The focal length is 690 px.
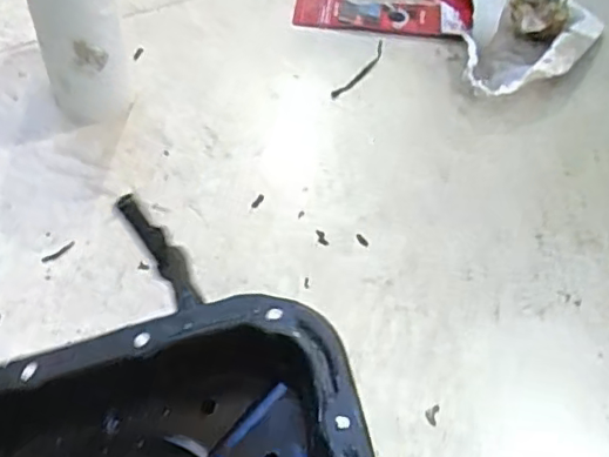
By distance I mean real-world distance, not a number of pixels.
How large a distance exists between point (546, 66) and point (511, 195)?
0.168 metres

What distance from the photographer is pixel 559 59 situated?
699 mm

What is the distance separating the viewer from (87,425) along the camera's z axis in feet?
1.154

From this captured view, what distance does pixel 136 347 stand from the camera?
32.3 cm

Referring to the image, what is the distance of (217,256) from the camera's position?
55.2 cm

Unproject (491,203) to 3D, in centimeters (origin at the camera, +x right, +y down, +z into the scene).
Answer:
(15.6, -2.0, 59.5)

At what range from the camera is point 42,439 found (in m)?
0.350

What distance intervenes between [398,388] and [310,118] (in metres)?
0.280

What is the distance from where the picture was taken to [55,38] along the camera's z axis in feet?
1.832

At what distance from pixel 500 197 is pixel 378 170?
0.344ft

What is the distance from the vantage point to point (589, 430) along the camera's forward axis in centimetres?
48.3

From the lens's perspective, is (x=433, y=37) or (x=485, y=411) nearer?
(x=485, y=411)

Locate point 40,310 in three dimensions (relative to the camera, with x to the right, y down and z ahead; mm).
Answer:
(-202, 63, 508)

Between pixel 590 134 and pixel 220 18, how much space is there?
38.1 cm

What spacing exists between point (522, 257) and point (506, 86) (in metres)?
0.194

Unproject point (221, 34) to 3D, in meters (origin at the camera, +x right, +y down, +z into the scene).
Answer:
(-0.088, -0.200, 0.719)

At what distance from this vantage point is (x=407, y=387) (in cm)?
49.4

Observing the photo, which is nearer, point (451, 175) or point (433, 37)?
point (451, 175)

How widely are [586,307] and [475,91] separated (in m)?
0.239

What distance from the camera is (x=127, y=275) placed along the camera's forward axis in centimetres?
52.8

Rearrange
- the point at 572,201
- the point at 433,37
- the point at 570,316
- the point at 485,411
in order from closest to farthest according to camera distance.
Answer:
the point at 485,411 < the point at 570,316 < the point at 572,201 < the point at 433,37

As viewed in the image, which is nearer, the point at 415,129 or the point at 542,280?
the point at 542,280

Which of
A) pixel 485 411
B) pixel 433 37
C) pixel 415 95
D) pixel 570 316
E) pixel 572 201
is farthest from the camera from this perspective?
pixel 433 37
